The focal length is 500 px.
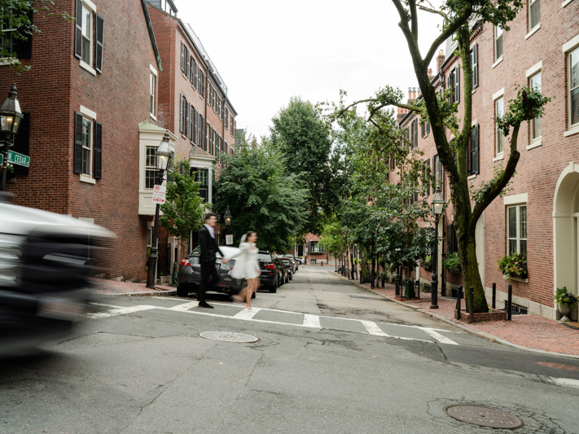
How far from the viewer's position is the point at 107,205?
57.4 ft

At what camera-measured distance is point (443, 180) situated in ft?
84.8

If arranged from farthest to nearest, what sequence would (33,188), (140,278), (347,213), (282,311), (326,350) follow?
(347,213) → (140,278) → (33,188) → (282,311) → (326,350)

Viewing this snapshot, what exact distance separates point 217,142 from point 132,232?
21719 mm

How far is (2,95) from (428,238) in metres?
16.8

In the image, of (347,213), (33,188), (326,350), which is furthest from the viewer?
(347,213)

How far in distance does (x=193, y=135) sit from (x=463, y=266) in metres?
21.8

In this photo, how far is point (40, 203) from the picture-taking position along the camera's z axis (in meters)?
14.7

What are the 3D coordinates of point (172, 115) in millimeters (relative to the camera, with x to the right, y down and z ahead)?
(-6295, -5464, 26979)

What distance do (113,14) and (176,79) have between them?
9097 millimetres

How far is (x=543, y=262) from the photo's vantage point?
1443 centimetres

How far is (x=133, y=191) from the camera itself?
20.3 m

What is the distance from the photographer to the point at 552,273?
13838mm

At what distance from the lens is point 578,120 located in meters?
12.8

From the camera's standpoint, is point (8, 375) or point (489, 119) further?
point (489, 119)

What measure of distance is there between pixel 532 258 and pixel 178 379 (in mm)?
13230

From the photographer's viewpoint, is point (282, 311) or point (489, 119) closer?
point (282, 311)

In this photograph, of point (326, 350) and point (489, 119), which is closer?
point (326, 350)

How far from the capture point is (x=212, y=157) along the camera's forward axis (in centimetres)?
3018

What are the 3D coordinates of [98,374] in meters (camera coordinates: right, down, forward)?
(-1.87, 1.55, 4.94)

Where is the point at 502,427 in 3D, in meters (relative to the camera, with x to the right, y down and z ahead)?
(1.94, 1.92, 4.57)

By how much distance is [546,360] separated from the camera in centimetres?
852

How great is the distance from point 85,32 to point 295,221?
649 inches
